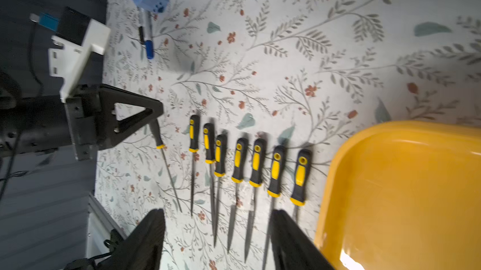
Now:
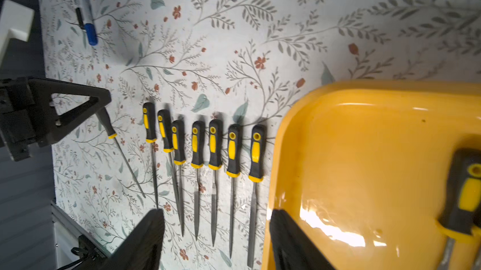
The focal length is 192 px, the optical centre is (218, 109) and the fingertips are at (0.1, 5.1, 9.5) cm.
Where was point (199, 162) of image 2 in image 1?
[240, 177]
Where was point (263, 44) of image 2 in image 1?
[314, 74]
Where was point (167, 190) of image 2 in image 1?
[203, 200]
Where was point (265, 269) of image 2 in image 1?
out of view
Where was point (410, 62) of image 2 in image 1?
[477, 108]
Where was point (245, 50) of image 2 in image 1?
[296, 78]
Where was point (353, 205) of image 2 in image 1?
[404, 246]
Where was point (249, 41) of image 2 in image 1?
[301, 70]
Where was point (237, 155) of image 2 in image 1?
[280, 176]
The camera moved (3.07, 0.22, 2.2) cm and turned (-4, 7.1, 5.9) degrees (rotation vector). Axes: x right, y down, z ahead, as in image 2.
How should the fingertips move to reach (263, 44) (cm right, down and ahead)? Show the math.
Same point in image 1: (314, 74)
Lens distortion: small
Without the rotation = (314, 74) rotated by (4, -7.1, -5.9) degrees = (283, 54)
Parallax in x = 283 - 263 = 20 px
Pixels from centre = 283 - 218 = 65 px
Depth = (focal length * move right - pixels from centre * move ahead) / parallax = (192 * 3.07 - 65 * 2.2) / 20 = (589.44 - 143) / 20 = 446.44 / 20 = 22.3 cm
Right of the camera ~ 5.1 cm
Down from the camera ~ -7.1 cm
From the fingertips = (right, down, depth) - fingertips = (5.1, -7.1, 22.3) - (0.1, 5.1, 9.5) = (5.0, -12.2, 12.8) cm
Would the fingertips close on that exact spot? no
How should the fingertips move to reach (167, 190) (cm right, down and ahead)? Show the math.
Same point in image 1: (203, 200)
Lens distortion: small
Without the rotation = (203, 200) rotated by (4, -7.1, -5.9) degrees = (188, 187)
Parallax in x = 188 - 167 = 21 px
Pixels from centre = 188 - 218 = -30 px
Depth = (focal length * move right - pixels from centre * move ahead) / parallax = (192 * 3.07 - (-30) * 2.2) / 21 = (589.44 - (-66)) / 21 = 655.44 / 21 = 31.2 cm
Right of the camera ~ -8.3 cm
Down from the camera ~ 12.3 cm
From the fingertips = (right, down, depth) - fingertips = (-8.3, 12.3, 31.2) - (0.1, 5.1, 9.5) = (-8.4, 7.2, 21.7) cm
Would the fingertips close on that exact spot? no
